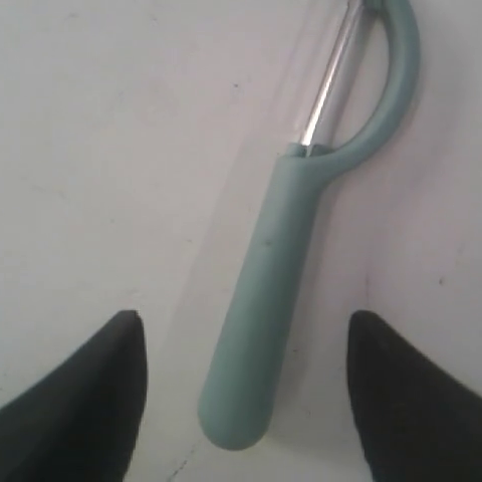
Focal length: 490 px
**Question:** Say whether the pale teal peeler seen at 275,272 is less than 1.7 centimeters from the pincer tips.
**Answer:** No.

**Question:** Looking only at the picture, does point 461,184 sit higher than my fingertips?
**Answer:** Yes.

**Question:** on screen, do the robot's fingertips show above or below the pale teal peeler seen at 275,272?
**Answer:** Below.

